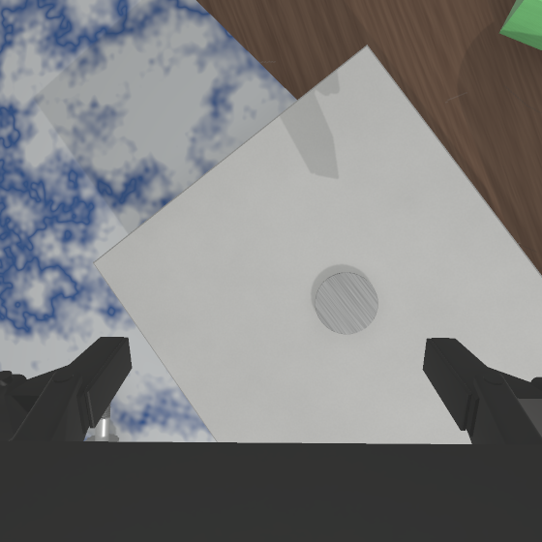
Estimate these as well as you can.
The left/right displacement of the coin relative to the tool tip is 3 cm right.
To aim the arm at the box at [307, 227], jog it 1 cm right and 3 cm up.
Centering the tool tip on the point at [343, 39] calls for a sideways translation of 4 cm right.
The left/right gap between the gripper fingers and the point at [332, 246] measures 2 cm right.
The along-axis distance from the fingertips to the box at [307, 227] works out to 5 cm.
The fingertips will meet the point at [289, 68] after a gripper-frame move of 1 cm right, 10 cm up and 14 cm forward.
